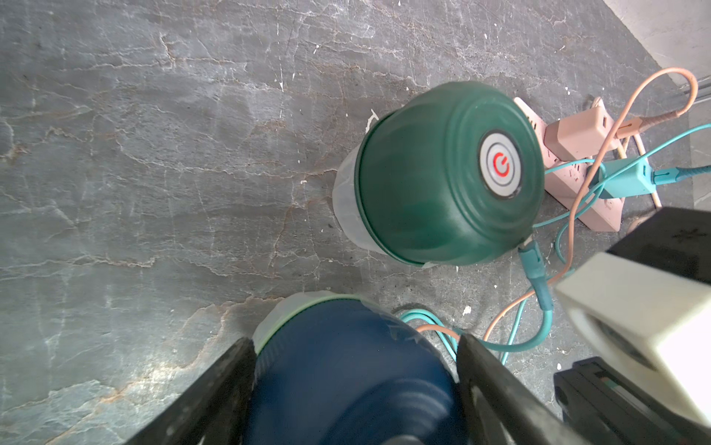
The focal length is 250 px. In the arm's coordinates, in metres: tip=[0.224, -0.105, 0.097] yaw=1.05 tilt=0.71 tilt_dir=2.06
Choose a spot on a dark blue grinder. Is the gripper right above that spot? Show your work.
Dark blue grinder: pixel (347, 389)
Where the gripper would land: (354, 353)
Error right in the image: about -0.014 m
Error up in the image: about 0.002 m
Image right, in the arm's axes = (cos(yaw), sin(yaw)) = (cos(1.05), sin(1.05)) = (0.498, 0.867)
Image up, in the arm's axes = (-sin(yaw), cos(yaw)) = (-0.867, 0.498)
Move = error right * image right + error up * image up = -0.014 * (0.498, 0.867) + 0.002 * (-0.867, 0.498) = (-0.009, -0.011) m
Target = tip + move = (0.224, -0.105) + (-0.009, -0.011) = (0.215, -0.116) m
Distance to move = sqrt((-0.009)^2 + (-0.011)^2) = 0.014 m
Lined up (within 0.02 m)? 0.014 < 0.02, so yes
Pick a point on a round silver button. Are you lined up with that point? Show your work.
Round silver button: pixel (500, 169)
Where the gripper would land: (354, 353)
Error right in the image: about 0.057 m
Error up in the image: about 0.067 m
Image right, in the arm's axes = (cos(yaw), sin(yaw)) = (cos(1.05), sin(1.05)) = (0.498, 0.867)
Image up, in the arm's axes = (-sin(yaw), cos(yaw)) = (-0.867, 0.498)
Move = error right * image right + error up * image up = 0.057 * (0.498, 0.867) + 0.067 * (-0.867, 0.498) = (-0.030, 0.083) m
Target = tip + move = (0.224, -0.105) + (-0.030, 0.083) = (0.194, -0.022) m
Distance to move = sqrt((-0.030)^2 + 0.083^2) = 0.088 m
Lined up (within 0.02 m)? 0.088 >= 0.02, so no
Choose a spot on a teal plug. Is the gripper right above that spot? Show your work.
Teal plug: pixel (533, 266)
Where the gripper would land: (354, 353)
Error right in the image: about 0.082 m
Error up in the image: about 0.028 m
Image right, in the arm's axes = (cos(yaw), sin(yaw)) = (cos(1.05), sin(1.05)) = (0.498, 0.867)
Image up, in the arm's axes = (-sin(yaw), cos(yaw)) = (-0.867, 0.498)
Move = error right * image right + error up * image up = 0.082 * (0.498, 0.867) + 0.028 * (-0.867, 0.498) = (0.017, 0.085) m
Target = tip + move = (0.224, -0.105) + (0.017, 0.085) = (0.241, -0.020) m
Distance to move = sqrt(0.017^2 + 0.085^2) = 0.087 m
Lined up (within 0.02 m)? 0.087 >= 0.02, so no
